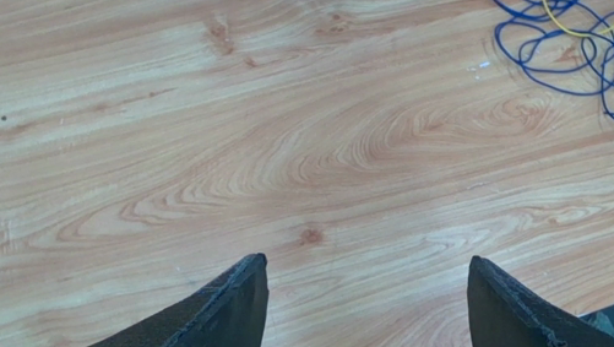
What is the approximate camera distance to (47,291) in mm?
375

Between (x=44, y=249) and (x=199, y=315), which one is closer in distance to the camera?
(x=199, y=315)

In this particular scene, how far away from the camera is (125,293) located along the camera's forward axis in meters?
0.375

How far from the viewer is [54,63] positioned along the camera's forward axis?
16.43 inches

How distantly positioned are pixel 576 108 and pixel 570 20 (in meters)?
0.080

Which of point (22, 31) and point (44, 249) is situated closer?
point (44, 249)

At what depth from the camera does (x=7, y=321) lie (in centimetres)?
37.0

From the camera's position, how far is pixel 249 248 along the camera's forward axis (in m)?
0.383

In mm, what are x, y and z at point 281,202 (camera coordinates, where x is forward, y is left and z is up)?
(392, 18, -22)

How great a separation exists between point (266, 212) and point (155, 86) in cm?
12.7

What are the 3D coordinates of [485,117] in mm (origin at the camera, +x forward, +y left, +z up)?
(411, -143, 45)

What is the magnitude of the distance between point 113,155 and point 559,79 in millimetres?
353

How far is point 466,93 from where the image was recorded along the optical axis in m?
0.415

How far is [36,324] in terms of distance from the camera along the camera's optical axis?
370mm

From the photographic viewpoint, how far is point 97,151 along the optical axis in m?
0.401

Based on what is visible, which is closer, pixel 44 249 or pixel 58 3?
pixel 44 249

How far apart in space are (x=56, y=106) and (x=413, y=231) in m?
0.275

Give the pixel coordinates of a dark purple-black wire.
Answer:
[588, 39]
